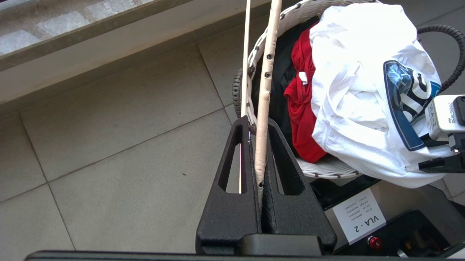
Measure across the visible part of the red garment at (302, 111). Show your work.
Real size ≈ 24.4 cm
Opposite edges: (294, 44), (309, 162)
Size in pixels = √((309 - 294)² + (162 - 44)²) = 119 px
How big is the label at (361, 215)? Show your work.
Real size ≈ 9.7 cm
Opposite edges: (341, 225), (379, 207)
Size in pixels = √((379 - 341)² + (225 - 207)²) = 42 px
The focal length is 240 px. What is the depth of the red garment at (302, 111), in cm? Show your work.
Depth = focal length × real size / size in pixels = 240 × 24.4 / 119 = 49.2 cm
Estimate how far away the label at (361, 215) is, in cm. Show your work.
Depth = focal length × real size / size in pixels = 240 × 9.7 / 42 = 55.4 cm
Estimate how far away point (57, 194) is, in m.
0.717
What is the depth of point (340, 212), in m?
0.534
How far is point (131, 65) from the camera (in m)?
0.739
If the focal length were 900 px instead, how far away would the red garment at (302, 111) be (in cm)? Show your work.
Depth = focal length × real size / size in pixels = 900 × 24.4 / 119 = 184.5 cm
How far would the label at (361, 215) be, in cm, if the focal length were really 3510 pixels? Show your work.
Depth = focal length × real size / size in pixels = 3510 × 9.7 / 42 = 810.6 cm
